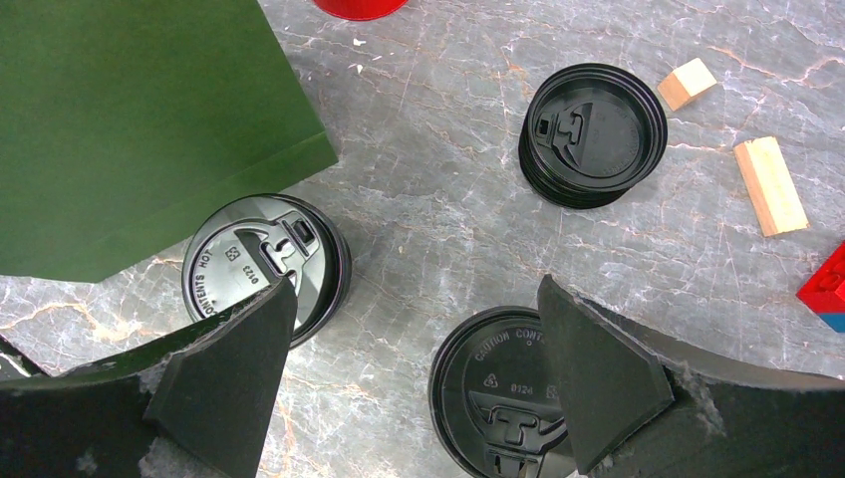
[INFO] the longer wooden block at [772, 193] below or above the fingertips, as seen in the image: above
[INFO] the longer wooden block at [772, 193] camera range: 32.2 cm
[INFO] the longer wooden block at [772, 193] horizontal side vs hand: right
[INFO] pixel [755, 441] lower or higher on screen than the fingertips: lower
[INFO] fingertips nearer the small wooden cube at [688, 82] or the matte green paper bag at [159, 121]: the matte green paper bag
